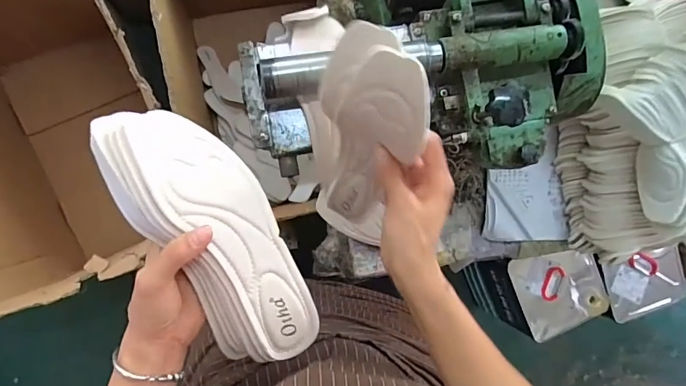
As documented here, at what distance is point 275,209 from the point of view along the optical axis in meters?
1.234

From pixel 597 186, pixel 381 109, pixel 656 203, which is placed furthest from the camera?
pixel 597 186

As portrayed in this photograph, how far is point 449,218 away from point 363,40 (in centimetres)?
45.9

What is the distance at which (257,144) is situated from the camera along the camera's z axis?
0.441 m

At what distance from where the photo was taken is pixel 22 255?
0.971 metres

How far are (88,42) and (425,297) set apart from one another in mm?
1259

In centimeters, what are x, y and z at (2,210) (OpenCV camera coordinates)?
(-79.9, 4.0, 100.1)

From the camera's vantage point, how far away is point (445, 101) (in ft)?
1.497

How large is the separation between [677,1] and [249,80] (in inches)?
25.75

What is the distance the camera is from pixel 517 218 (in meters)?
0.694

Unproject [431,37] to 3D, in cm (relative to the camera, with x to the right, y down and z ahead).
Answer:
(9.6, -17.0, 46.6)

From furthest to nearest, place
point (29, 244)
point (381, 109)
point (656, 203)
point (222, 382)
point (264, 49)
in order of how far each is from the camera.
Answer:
point (29, 244)
point (656, 203)
point (264, 49)
point (222, 382)
point (381, 109)

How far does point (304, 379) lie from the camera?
33.5 centimetres

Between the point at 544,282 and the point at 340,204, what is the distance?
0.871 m

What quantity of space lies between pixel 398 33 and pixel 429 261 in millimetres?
263

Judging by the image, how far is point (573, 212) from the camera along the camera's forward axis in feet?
2.339

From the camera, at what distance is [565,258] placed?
111.8 centimetres

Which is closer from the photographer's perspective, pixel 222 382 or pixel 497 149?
pixel 222 382

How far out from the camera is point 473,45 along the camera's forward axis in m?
0.423

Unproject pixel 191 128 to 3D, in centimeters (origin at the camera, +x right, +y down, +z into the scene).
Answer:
(-11.8, -5.1, 33.2)

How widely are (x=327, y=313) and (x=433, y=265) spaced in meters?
0.260

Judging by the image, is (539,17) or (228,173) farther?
(539,17)

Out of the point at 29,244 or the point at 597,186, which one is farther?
the point at 29,244
